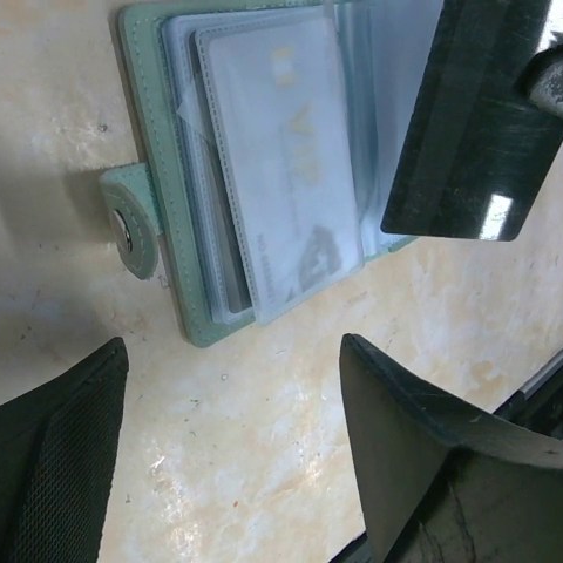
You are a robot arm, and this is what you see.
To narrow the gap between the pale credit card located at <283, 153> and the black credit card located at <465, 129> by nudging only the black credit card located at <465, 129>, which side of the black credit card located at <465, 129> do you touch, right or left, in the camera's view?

right

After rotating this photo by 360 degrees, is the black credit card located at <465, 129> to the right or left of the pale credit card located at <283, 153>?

right

